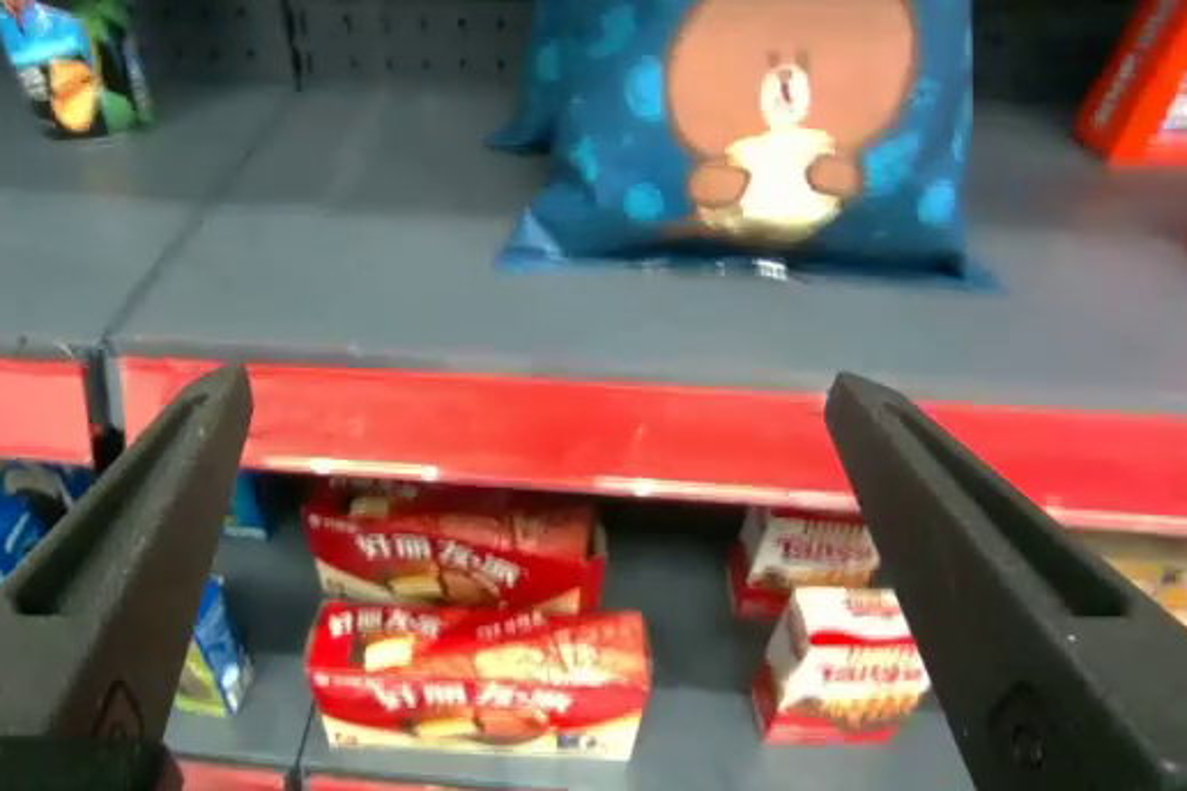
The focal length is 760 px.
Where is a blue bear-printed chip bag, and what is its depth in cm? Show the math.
Location: (762, 146)
Opposite edges: (557, 128), (966, 140)
Span in the image = sqrt((966 - 557)^2 + (140 - 128)^2) = 409 px
True span ≈ 15.3 cm
Distance = focal length * true span / span in the image = 760 * 15.3 / 409 = 28.4 cm
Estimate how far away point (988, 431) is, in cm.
27.1
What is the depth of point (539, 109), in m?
0.396
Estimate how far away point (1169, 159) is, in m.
0.391
